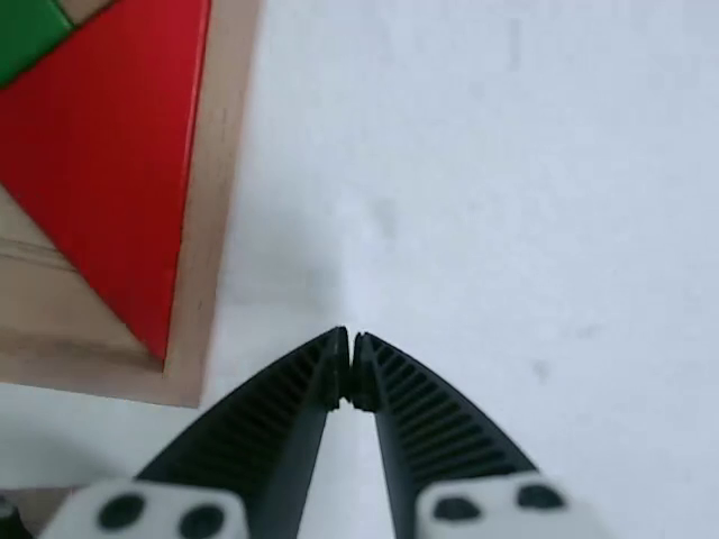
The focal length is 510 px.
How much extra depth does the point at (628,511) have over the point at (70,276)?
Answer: 4.9 centimeters
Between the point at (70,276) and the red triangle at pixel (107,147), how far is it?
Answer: 3.6 centimeters
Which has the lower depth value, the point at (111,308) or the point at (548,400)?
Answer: the point at (111,308)
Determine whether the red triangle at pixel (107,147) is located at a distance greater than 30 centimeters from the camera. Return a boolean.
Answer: false
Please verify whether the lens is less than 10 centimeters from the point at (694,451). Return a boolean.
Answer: false
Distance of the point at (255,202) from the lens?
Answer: 13.0 centimeters
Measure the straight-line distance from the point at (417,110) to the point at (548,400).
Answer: 9.7 centimeters
